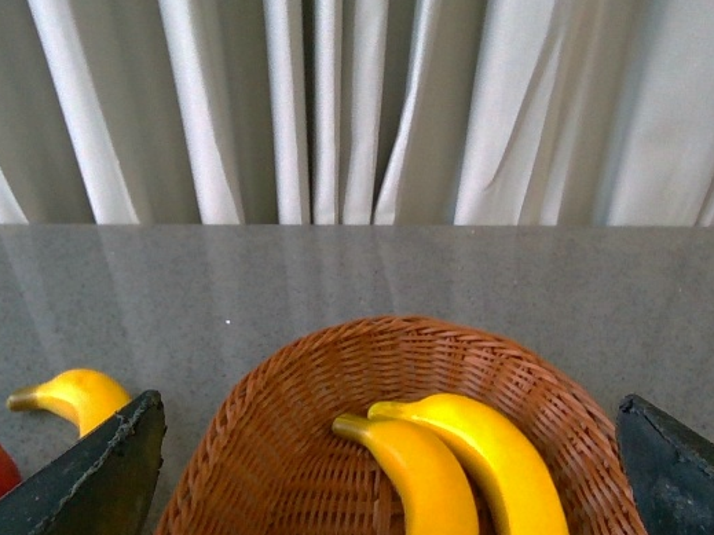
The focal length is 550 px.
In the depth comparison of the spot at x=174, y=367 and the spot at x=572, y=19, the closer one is the spot at x=174, y=367.
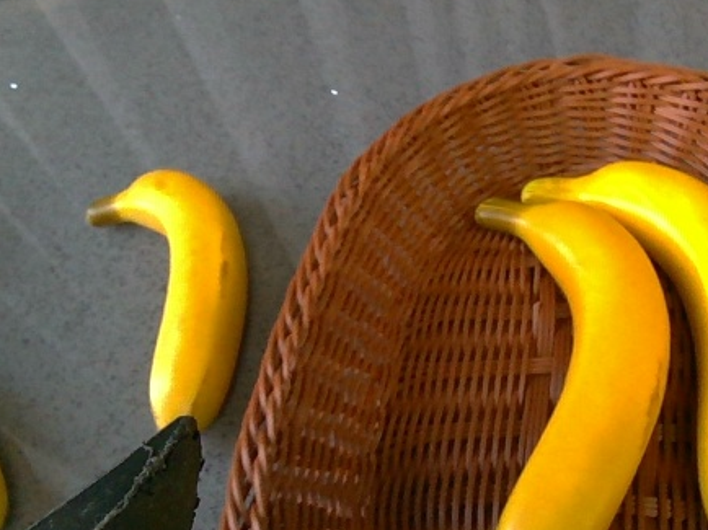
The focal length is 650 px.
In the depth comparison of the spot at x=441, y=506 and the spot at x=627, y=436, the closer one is the spot at x=627, y=436.
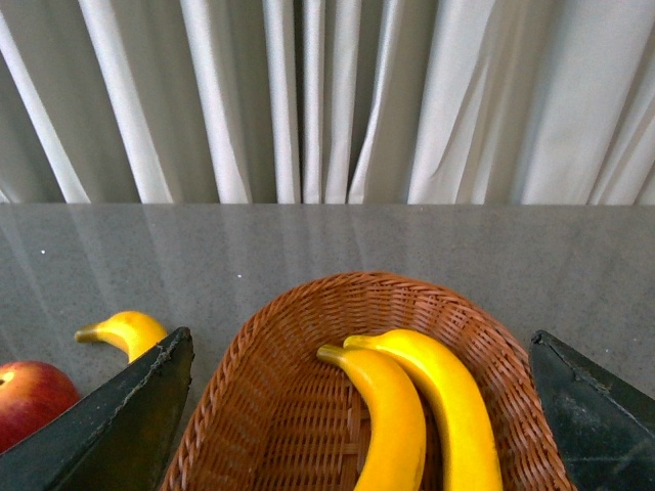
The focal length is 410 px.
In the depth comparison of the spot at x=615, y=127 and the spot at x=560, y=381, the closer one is the spot at x=560, y=381.
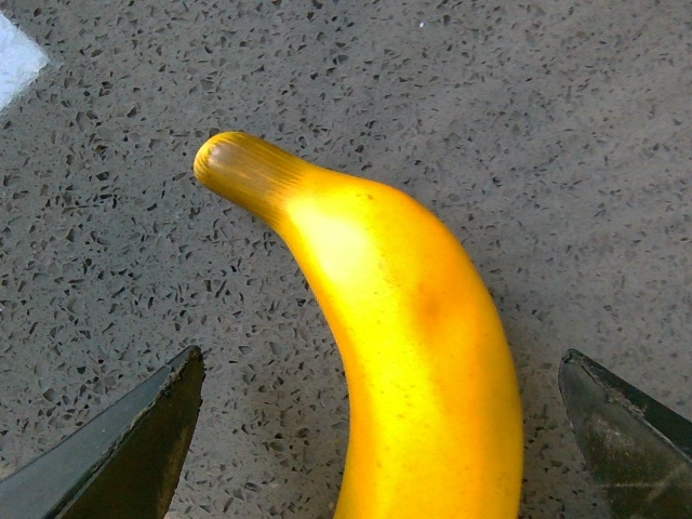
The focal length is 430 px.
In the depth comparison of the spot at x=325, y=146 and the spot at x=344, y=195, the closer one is the spot at x=344, y=195.
